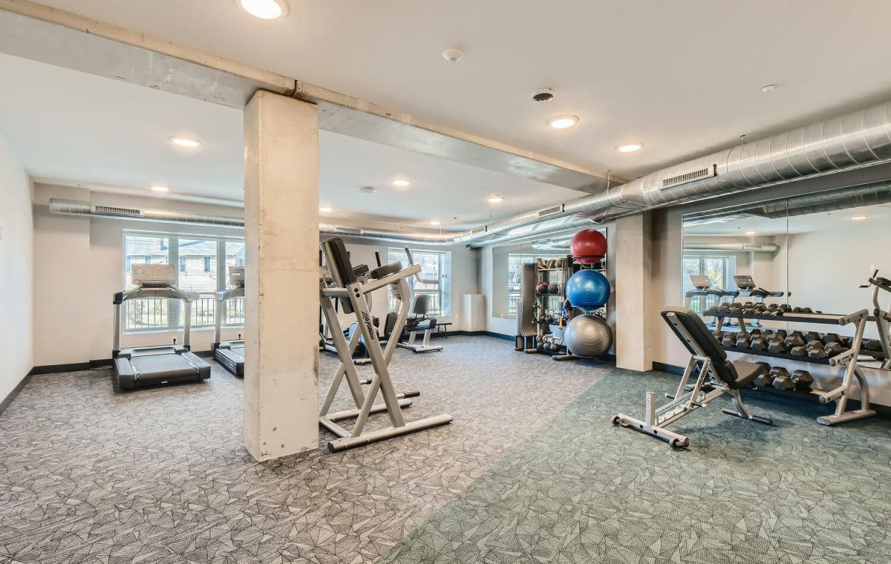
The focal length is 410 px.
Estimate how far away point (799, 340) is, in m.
3.96
